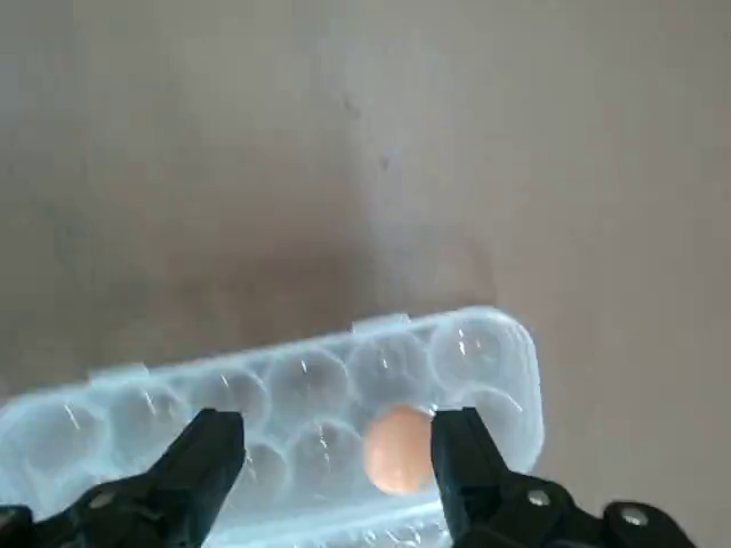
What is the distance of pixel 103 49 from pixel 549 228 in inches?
10.54

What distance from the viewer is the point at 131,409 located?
261 mm

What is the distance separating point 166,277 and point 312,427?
4.86 inches

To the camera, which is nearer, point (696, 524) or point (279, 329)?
point (279, 329)

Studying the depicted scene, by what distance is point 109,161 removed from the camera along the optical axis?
9.59 inches

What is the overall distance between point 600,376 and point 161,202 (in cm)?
29.3

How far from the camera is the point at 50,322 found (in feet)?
0.856

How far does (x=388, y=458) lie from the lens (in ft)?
0.794

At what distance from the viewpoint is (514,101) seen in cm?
24.9

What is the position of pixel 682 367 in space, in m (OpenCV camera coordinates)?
(0.208, 0.059, 0.290)

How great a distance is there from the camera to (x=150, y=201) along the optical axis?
250 mm

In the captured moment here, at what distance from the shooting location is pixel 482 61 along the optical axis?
24.3cm

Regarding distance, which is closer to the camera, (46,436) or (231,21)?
(231,21)

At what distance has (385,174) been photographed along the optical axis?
0.833ft

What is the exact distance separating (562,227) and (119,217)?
260 mm

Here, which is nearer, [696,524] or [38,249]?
[38,249]

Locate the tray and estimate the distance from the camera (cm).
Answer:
(297, 378), 26.1 cm

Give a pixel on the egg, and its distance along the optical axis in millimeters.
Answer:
[399,451], 242 millimeters

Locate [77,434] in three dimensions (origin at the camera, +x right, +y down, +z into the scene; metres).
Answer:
(-0.176, 0.094, 0.264)
